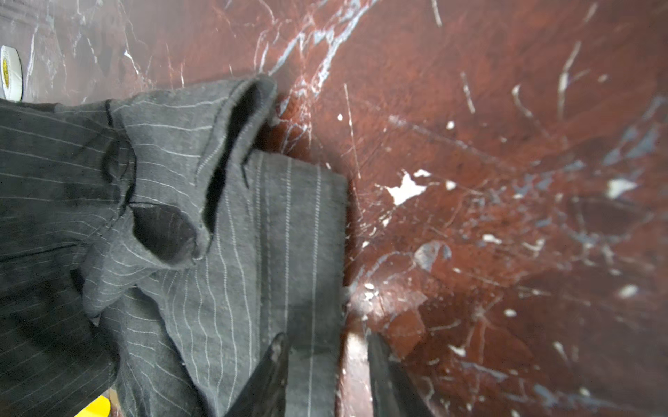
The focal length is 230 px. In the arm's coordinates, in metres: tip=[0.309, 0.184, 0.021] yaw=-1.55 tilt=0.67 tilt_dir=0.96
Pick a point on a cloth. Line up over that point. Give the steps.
Cloth: pixel (237, 236)
Spot straight below the gripper: (335, 330)
Gap right in the picture ≈ -0.044 m
Gap up in the picture ≈ 0.037 m
Picture right, in the arm's axes = (cos(yaw), sin(yaw)) = (cos(-1.55), sin(-1.55)) = (0.021, -1.000)
Picture up, in the arm's axes = (-sin(yaw), cos(yaw)) = (1.000, 0.021)
Move = gap right · picture right + gap up · picture up = -0.044 · (0.021, -1.000) + 0.037 · (1.000, 0.021) = (0.036, 0.045) m
Target = tip + move = (0.309, 0.184) + (0.036, 0.045) = (0.345, 0.229) m
Length of the move = √(0.036² + 0.045²) = 0.058 m
Lined up before moving (within 0.02 m)? 0.058 ≥ 0.02, so no
